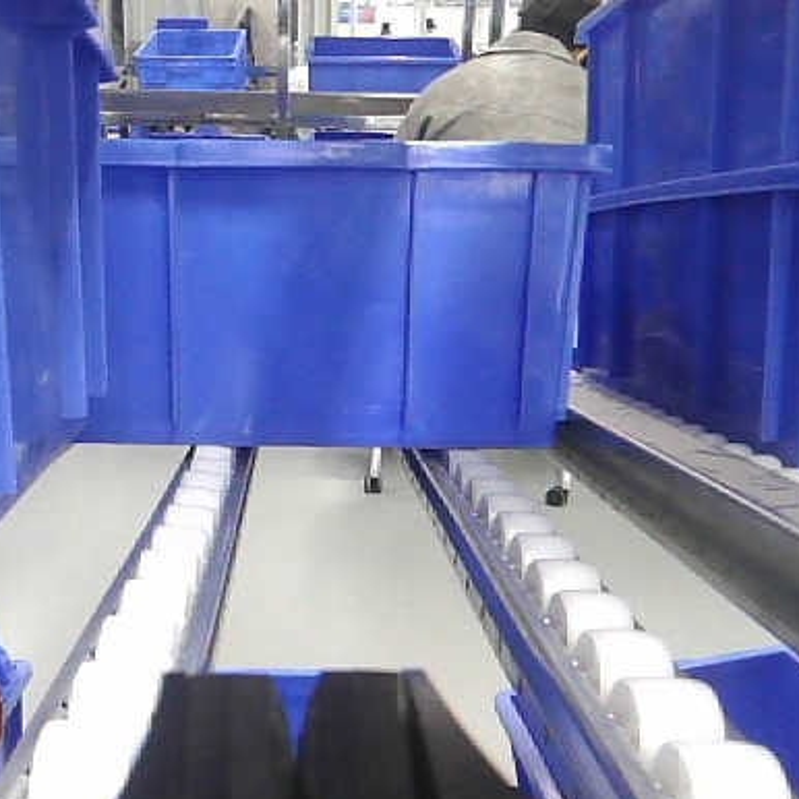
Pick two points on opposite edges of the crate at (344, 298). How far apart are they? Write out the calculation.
Real span ≈ 17.2 cm
Edge pixels: (343, 443), (347, 143)
Span in the image = √((347 − 343)² + (443 − 143)²) = 300 px
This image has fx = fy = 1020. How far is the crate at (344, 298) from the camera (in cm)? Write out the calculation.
Depth = focal length × real span ÷ span in the image = 1020 × 17.2 ÷ 300 = 58.5 cm
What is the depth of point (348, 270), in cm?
58.3
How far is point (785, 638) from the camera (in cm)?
35.8
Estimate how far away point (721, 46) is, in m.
0.608
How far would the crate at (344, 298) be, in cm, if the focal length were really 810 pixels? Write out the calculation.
Depth = focal length × real span ÷ span in the image = 810 × 17.2 ÷ 300 = 46.4 cm
